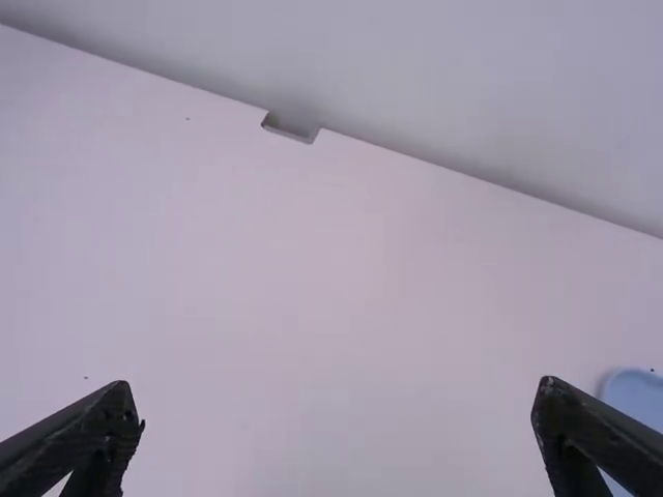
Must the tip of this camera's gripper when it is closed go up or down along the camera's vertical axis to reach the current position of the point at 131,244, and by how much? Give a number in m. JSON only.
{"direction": "up", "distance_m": 0.043}

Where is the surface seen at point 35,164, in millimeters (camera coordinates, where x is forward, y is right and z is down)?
(408, -301, -91)

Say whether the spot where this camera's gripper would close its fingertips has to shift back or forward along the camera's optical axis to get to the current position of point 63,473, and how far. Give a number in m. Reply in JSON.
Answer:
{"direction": "back", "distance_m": 0.024}

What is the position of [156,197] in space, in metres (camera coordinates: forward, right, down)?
(0.402, -0.175, -0.056)

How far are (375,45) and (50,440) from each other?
424 millimetres

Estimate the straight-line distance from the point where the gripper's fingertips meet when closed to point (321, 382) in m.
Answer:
0.242

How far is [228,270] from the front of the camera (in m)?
0.369

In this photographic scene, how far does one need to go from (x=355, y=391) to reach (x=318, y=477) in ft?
0.222

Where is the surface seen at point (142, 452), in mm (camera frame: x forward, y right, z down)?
(288, -136, 143)

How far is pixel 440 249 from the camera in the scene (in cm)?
40.5

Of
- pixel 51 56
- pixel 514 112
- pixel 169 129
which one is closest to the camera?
pixel 514 112

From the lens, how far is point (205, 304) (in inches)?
13.79

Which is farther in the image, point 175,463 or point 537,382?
point 537,382

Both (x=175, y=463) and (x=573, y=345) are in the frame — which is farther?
(x=573, y=345)

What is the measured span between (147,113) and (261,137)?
0.437 feet

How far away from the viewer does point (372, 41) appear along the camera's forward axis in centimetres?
40.3

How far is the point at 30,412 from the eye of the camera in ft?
0.964

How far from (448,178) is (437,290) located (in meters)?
0.144

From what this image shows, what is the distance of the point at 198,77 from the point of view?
508 mm

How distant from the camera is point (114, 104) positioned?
0.462 m

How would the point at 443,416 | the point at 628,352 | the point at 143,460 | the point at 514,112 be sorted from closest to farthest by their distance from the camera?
the point at 143,460 → the point at 443,416 → the point at 628,352 → the point at 514,112

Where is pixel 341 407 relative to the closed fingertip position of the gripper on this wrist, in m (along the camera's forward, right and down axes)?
(0.224, 0.006, 0.086)

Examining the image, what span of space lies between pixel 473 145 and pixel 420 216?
0.114 metres

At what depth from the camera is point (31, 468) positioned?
6.4 centimetres

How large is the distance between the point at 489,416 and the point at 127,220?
36.6 cm

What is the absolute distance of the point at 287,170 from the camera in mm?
438

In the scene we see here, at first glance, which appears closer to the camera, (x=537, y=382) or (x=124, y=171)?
(x=537, y=382)
